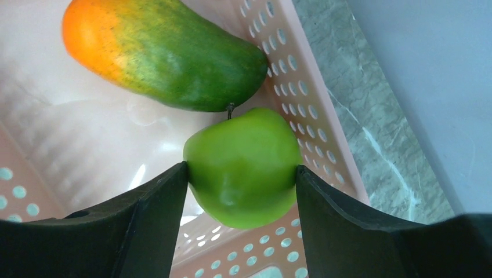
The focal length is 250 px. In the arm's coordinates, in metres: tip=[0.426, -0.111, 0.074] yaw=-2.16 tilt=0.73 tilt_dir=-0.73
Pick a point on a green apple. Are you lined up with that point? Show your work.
Green apple: pixel (243, 150)
Going straight down, the gripper lands at: (240, 169)
Error right in the image ≈ 0.000 m
Error up in the image ≈ 0.014 m
Image right, in the arm's axes = (cos(yaw), sin(yaw)) = (cos(-2.16), sin(-2.16)) = (-0.556, -0.831)
Image up, in the arm's axes = (-sin(yaw), cos(yaw)) = (0.831, -0.556)
Move = error right * image right + error up * image up = 0.000 * (-0.556, -0.831) + 0.014 * (0.831, -0.556) = (0.012, -0.008) m
Target = tip + move = (0.426, -0.111) + (0.012, -0.008) = (0.438, -0.119) m
Length of the move = sqrt(0.012^2 + (-0.008)^2) = 0.014 m
Lined up (within 0.02 m)? 0.014 < 0.02, so yes
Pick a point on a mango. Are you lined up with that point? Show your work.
Mango: pixel (167, 55)
Going straight down, the gripper lands at: (240, 169)
Error right in the image ≈ -0.040 m
Error up in the image ≈ 0.065 m
Image right, in the arm's axes = (cos(yaw), sin(yaw)) = (cos(-2.16), sin(-2.16)) = (-0.556, -0.831)
Image up, in the arm's axes = (-sin(yaw), cos(yaw)) = (0.831, -0.556)
Move = error right * image right + error up * image up = -0.040 * (-0.556, -0.831) + 0.065 * (0.831, -0.556) = (0.076, -0.003) m
Target = tip + move = (0.426, -0.111) + (0.076, -0.003) = (0.502, -0.114) m
Length of the move = sqrt(0.076^2 + (-0.003)^2) = 0.076 m
Lined up (within 0.02 m)? 0.076 >= 0.02, so no
